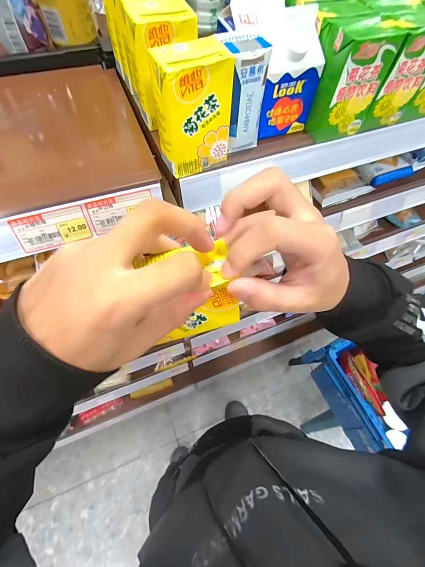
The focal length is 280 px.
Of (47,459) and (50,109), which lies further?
(47,459)

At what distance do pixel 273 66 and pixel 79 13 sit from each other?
0.966 feet

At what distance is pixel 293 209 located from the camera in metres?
0.18

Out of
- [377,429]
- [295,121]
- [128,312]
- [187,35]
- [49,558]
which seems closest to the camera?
[128,312]

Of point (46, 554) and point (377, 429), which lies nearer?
point (377, 429)

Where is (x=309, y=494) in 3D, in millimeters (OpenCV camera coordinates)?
(89, 194, 256)

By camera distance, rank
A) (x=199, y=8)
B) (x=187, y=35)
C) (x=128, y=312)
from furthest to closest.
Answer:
(x=199, y=8), (x=187, y=35), (x=128, y=312)

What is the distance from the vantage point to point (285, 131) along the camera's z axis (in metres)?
0.34

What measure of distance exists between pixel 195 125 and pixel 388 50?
0.20 m

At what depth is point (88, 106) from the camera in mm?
498

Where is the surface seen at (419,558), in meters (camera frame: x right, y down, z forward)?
(0.141, 0.188, 0.191)

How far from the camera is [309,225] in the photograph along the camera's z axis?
16.9 centimetres

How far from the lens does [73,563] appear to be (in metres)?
1.11

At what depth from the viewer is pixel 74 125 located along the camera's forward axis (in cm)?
50.1

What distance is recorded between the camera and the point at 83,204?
284mm

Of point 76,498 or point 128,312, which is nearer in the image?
point 128,312

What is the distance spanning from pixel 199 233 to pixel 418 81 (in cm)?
35.0

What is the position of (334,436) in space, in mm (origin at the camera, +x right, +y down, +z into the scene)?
(609, 763, 1388)

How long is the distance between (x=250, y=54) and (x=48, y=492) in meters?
1.68

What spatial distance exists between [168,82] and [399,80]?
26.6cm

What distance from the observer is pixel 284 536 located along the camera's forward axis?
0.660ft

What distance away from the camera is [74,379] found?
0.480ft

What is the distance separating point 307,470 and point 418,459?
10.6 cm
